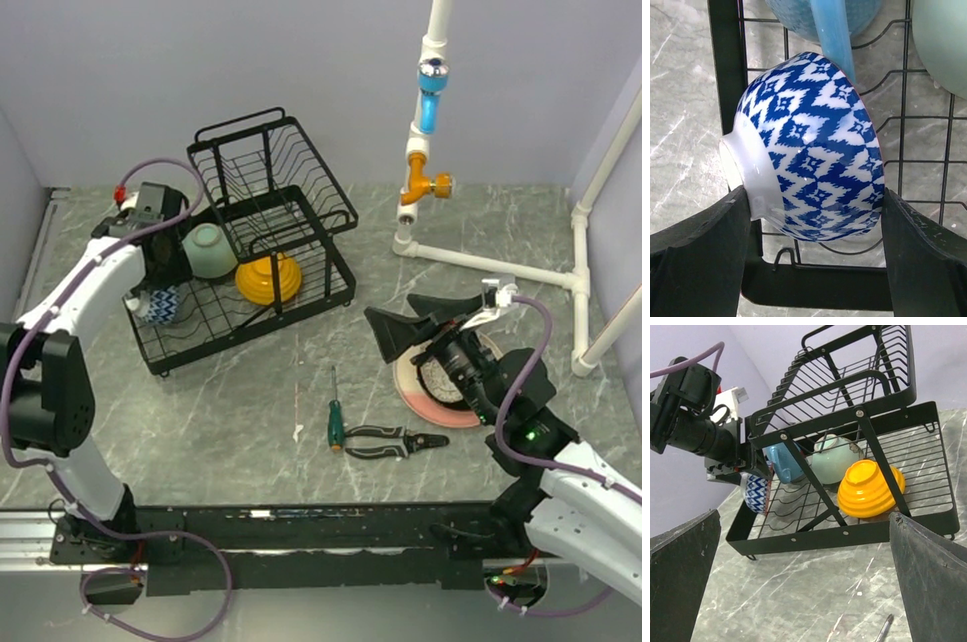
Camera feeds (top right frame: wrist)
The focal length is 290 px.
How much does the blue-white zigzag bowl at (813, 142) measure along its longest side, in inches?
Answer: Estimated 3.7 inches.
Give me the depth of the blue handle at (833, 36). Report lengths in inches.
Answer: Its depth is about 5.2 inches.
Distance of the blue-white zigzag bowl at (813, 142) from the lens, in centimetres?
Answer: 12.4 centimetres, roughly.
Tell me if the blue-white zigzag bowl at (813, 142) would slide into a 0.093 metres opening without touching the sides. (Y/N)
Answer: Y
